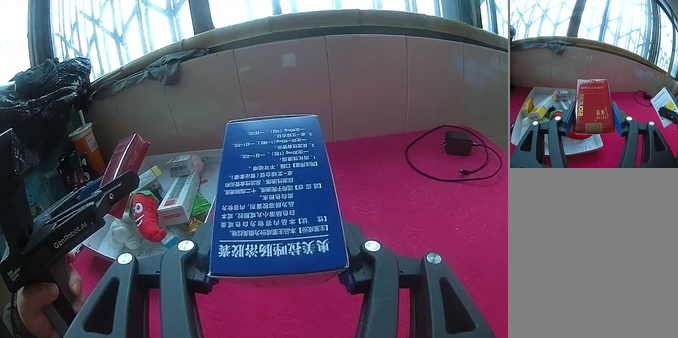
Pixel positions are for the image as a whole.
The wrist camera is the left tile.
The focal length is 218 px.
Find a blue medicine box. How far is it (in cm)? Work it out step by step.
Location: (278, 198)
Opposite edges: (216, 198), (336, 193)
Span in pixels = √((336 − 216)² + (198 − 193)²) = 120 px
Real span ≈ 4.9 cm
Distance = focal length × real span ÷ span in pixels = 218 × 4.9 ÷ 120 = 8.9 cm
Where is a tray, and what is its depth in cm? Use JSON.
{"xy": [106, 247], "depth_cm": 28.3}
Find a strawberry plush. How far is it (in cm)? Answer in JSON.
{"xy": [146, 216], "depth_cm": 25.8}
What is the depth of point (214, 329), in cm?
17.8
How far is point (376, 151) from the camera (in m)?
0.447
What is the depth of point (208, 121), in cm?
51.6
